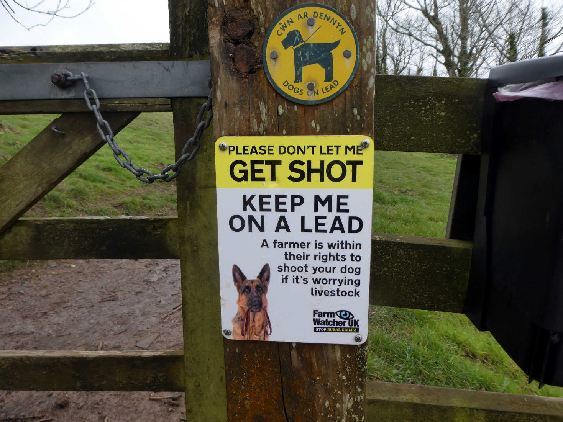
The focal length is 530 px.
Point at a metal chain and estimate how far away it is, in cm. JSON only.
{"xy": [123, 155], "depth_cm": 75.8}
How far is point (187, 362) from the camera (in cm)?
91.8
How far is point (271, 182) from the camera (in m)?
0.702
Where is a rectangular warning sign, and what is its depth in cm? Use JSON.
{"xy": [294, 237], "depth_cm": 70.9}
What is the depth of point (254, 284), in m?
0.727
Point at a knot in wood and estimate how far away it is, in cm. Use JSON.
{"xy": [241, 41], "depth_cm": 66.7}
